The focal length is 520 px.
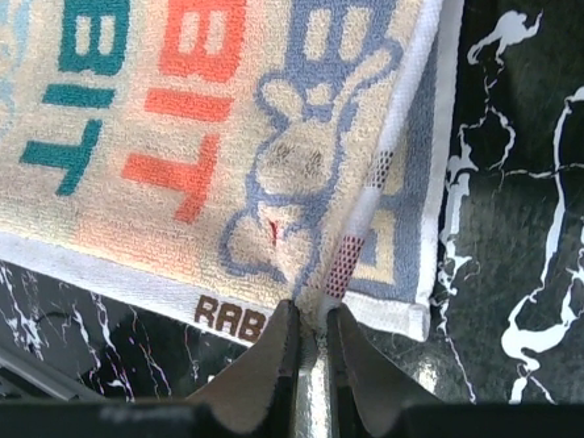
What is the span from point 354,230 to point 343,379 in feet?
0.208

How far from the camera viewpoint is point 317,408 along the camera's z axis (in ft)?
0.894

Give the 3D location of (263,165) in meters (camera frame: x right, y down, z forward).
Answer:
(-0.009, -0.018, 0.176)

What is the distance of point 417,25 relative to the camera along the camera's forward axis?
15.4 cm

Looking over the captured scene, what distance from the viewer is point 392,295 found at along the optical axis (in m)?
0.211

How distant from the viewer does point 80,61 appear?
0.236 m

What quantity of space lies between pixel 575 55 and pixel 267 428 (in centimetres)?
14.0

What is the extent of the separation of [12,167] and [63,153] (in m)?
0.030

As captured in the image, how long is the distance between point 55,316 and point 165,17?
304 mm

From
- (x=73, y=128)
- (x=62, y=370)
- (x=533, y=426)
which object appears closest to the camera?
(x=533, y=426)

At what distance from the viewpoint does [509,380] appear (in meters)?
0.196

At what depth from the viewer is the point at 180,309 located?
172 mm

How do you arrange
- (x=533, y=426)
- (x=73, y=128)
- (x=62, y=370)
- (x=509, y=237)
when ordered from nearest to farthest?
1. (x=533, y=426)
2. (x=509, y=237)
3. (x=73, y=128)
4. (x=62, y=370)

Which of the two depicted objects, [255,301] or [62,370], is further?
[62,370]

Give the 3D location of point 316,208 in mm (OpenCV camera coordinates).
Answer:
(8, -3, 157)

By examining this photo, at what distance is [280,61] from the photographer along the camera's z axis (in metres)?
0.183

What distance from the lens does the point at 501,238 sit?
0.586 ft

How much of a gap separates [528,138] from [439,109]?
0.099 feet

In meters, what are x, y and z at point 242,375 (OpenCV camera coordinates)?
(-0.009, 0.028, 0.090)

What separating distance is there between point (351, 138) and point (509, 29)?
0.058m

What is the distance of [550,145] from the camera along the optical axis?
0.520 feet

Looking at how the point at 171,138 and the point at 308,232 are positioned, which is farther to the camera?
the point at 171,138

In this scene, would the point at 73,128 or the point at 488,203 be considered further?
the point at 73,128
